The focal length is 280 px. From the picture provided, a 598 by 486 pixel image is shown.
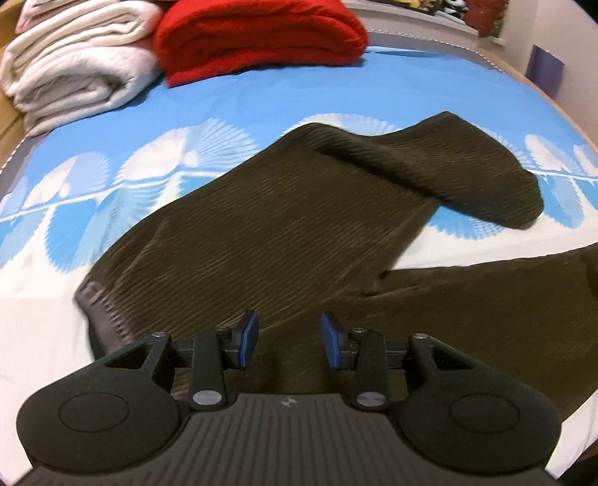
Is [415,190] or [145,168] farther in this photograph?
[145,168]

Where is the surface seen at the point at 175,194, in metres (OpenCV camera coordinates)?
(-0.171, -0.086, 0.384)

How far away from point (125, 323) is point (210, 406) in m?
0.26

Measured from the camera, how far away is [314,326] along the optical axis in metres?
0.26

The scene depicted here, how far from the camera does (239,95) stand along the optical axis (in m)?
0.55

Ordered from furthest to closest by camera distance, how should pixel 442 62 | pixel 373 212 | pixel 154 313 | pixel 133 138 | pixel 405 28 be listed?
1. pixel 405 28
2. pixel 442 62
3. pixel 133 138
4. pixel 373 212
5. pixel 154 313

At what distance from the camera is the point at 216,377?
0.07 m

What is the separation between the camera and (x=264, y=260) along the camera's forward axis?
0.30m

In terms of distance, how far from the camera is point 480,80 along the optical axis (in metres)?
0.66

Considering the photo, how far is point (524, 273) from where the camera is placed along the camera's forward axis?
0.909 feet

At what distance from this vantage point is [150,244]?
313 mm

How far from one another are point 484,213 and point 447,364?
1.188ft

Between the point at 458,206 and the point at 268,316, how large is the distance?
0.30 metres

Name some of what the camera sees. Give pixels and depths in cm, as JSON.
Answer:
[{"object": "waistband", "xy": [98, 310], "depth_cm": 26.9}, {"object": "bed", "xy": [243, 101], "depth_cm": 53.2}, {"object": "folded red blanket", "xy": [257, 33], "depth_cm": 52.6}, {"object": "pants", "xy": [299, 231], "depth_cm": 31.5}]

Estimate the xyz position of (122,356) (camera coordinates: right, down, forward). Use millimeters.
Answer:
(-56, 35, 76)

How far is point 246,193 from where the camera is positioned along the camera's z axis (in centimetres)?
36.1

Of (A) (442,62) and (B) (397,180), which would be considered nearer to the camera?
(B) (397,180)

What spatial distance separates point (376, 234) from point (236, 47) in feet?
2.00
